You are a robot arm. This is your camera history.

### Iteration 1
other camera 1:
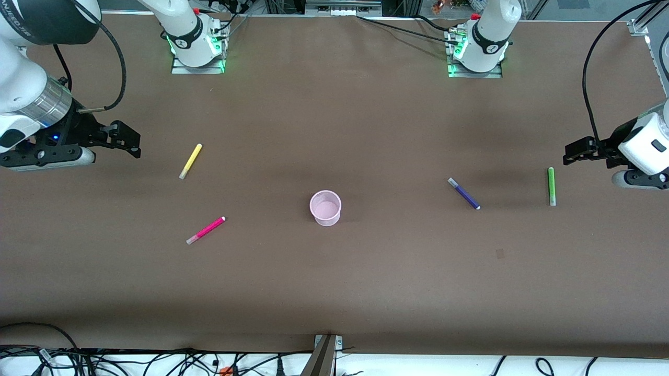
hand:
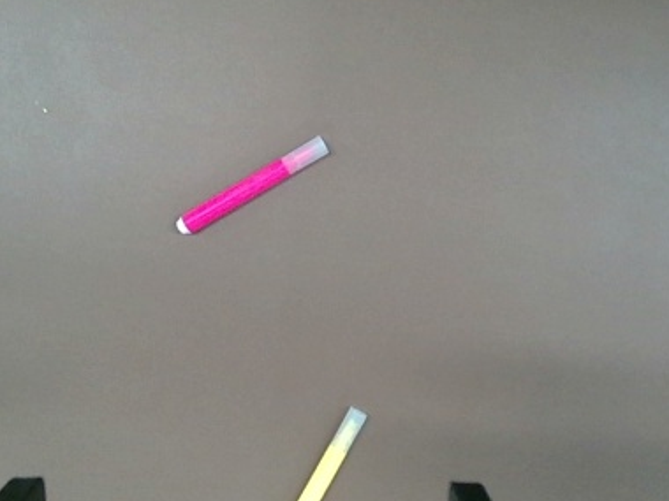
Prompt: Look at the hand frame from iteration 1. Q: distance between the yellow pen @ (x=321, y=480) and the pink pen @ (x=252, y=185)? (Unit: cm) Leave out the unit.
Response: 25

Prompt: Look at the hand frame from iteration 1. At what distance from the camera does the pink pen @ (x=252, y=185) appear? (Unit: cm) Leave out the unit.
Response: 54


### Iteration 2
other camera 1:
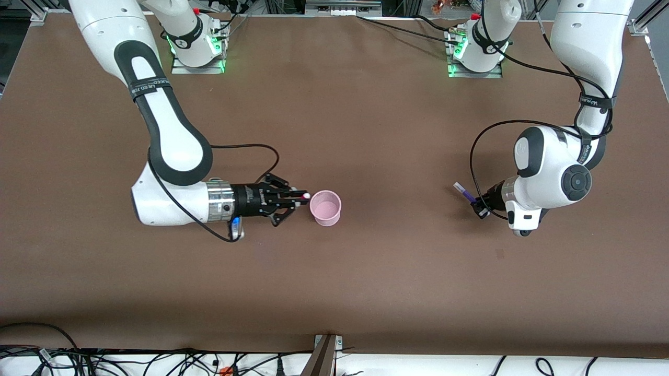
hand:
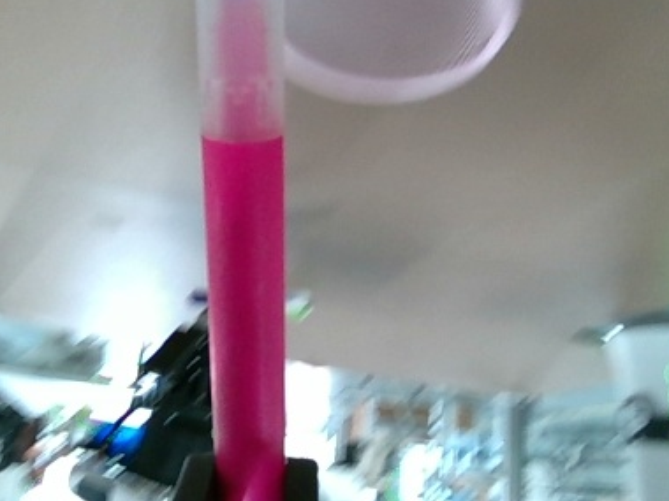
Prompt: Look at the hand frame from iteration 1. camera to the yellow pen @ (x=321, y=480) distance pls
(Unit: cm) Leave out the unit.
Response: 56


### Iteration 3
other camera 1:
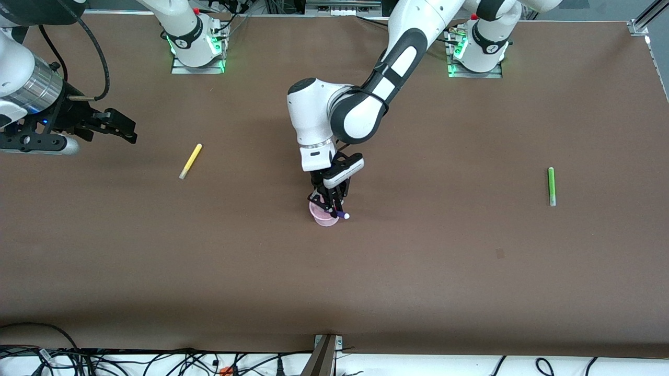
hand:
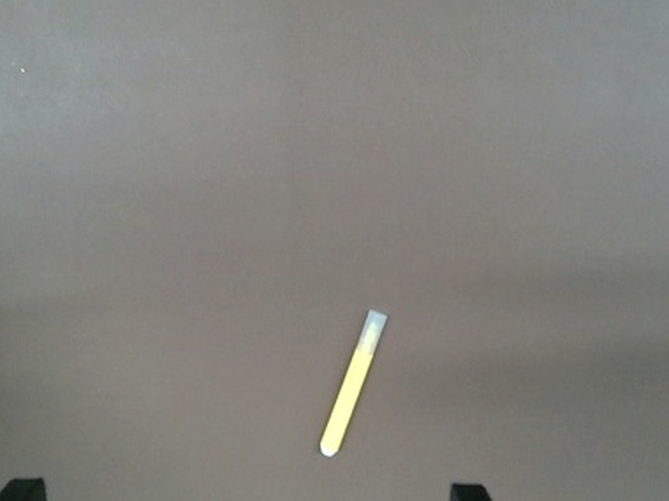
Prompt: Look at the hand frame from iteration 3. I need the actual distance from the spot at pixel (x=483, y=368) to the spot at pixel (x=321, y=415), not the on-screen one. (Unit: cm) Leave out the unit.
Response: 14

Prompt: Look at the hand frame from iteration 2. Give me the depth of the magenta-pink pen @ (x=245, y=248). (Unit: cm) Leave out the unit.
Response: 12

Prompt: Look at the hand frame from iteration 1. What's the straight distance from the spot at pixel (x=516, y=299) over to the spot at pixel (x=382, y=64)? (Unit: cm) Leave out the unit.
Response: 22

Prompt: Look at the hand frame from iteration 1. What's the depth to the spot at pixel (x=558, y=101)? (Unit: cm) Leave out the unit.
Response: 55

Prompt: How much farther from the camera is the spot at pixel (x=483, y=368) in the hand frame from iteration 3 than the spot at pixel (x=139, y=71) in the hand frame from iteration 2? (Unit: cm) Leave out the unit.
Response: 14

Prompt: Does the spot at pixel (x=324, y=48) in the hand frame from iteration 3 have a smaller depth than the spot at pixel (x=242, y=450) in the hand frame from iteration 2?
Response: no

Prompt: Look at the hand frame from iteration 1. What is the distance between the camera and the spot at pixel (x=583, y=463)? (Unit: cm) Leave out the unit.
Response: 57

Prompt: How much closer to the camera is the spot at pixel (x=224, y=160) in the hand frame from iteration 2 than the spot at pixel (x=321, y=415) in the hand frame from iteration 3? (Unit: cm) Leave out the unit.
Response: 47

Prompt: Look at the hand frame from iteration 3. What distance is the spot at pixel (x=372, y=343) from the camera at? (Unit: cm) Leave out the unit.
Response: 58

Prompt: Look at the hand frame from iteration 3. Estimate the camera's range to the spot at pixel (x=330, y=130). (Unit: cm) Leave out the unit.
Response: 55

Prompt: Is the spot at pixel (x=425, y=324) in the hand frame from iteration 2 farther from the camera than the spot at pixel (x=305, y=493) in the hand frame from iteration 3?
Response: yes

